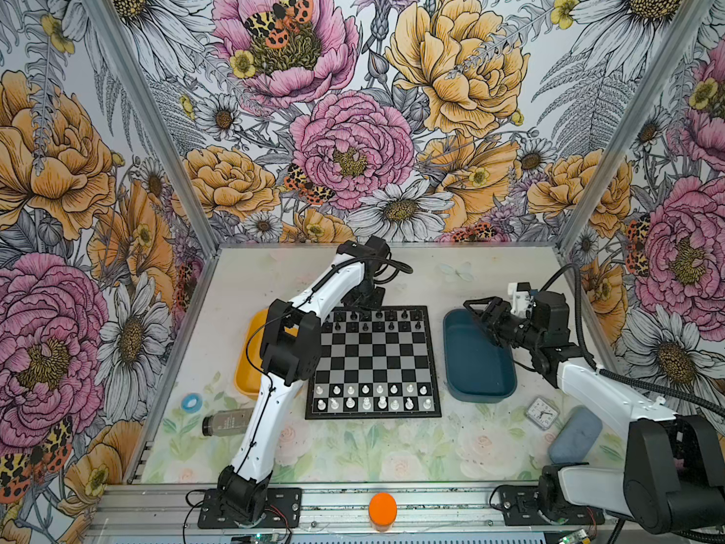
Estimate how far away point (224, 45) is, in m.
0.82
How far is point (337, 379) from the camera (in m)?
0.92
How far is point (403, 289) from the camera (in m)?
1.12
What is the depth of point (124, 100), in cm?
84.7
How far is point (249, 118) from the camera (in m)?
0.94
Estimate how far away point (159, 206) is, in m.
0.99
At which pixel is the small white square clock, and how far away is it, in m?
(541, 412), 0.863 m
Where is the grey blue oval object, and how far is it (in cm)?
(575, 439), 81.2 cm
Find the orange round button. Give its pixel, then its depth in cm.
(382, 508), 67.0 cm
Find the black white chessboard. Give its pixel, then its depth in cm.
(371, 362), 94.7 cm
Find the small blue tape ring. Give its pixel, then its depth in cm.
(191, 403), 89.0 cm
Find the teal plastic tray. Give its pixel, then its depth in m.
(480, 368), 0.930 m
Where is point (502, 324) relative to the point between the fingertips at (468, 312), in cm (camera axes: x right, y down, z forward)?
4.7, 1.8, -9.2
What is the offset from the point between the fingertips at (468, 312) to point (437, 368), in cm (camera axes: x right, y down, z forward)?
-6.0, 15.1, 7.9
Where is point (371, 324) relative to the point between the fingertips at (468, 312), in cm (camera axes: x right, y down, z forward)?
-22.9, 4.6, 14.6
